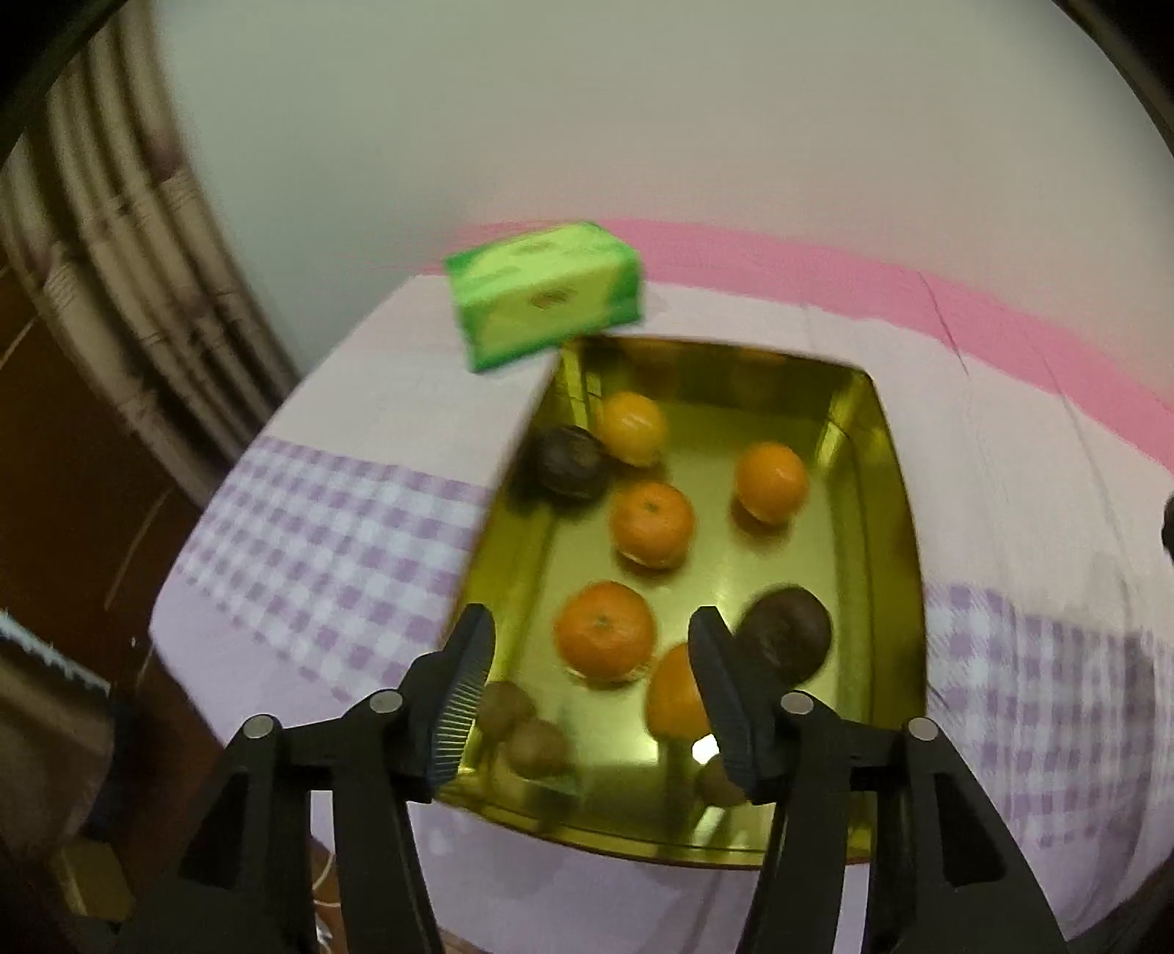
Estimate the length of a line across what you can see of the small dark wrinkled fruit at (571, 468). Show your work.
Real span ≈ 3.7 cm
Edges: (571, 425), (571, 500)
Apparent span = 500 - 425 = 75 px
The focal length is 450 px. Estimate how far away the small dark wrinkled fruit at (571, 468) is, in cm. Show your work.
Depth = focal length * real span / apparent span = 450 * 3.7 / 75 = 22.2 cm
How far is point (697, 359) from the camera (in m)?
0.240
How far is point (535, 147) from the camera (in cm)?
40.1
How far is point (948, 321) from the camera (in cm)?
30.6
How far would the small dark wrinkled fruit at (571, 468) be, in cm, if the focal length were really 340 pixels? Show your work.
Depth = focal length * real span / apparent span = 340 * 3.7 / 75 = 16.8 cm
